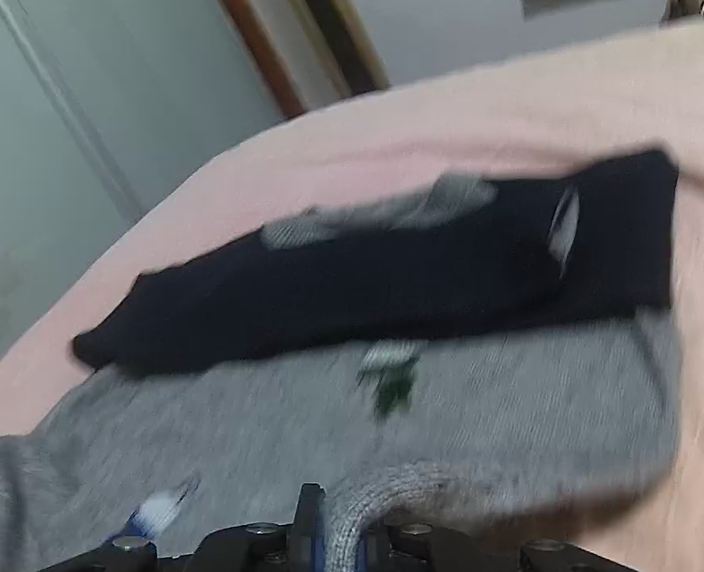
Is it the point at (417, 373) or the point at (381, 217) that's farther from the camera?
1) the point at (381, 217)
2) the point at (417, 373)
1
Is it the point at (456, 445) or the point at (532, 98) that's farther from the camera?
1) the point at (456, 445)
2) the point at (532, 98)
2
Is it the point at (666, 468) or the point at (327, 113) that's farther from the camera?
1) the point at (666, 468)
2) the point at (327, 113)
2
